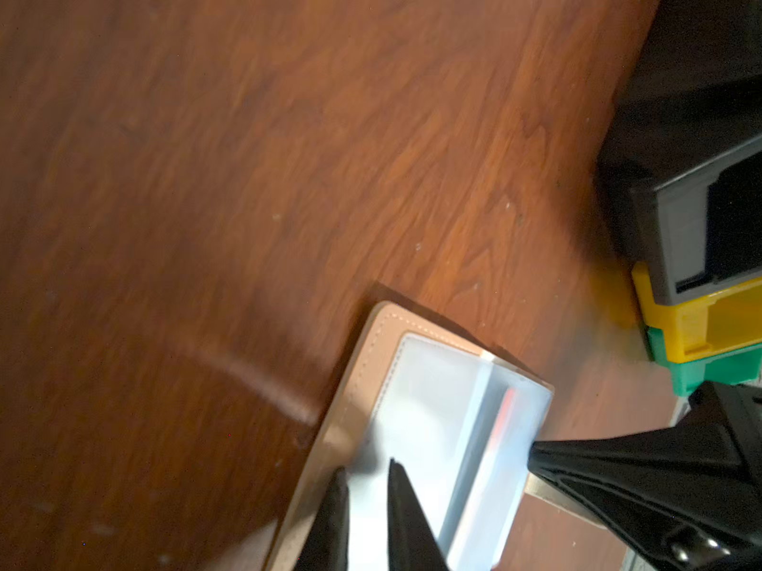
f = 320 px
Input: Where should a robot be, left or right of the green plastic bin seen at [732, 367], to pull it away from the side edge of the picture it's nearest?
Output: left
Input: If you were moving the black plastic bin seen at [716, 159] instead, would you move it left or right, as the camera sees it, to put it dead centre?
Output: left
